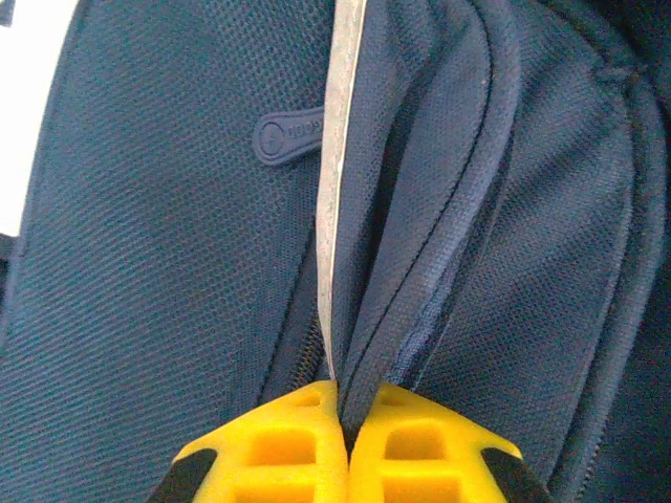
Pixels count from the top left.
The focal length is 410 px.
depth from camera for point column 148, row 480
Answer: It's roughly 0.121 m from the lens.
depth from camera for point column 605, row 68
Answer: It's roughly 0.100 m from the lens.
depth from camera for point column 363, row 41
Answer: It's roughly 0.084 m from the lens.
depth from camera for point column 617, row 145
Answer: It's roughly 0.098 m from the lens.
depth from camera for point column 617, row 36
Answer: It's roughly 0.101 m from the lens.
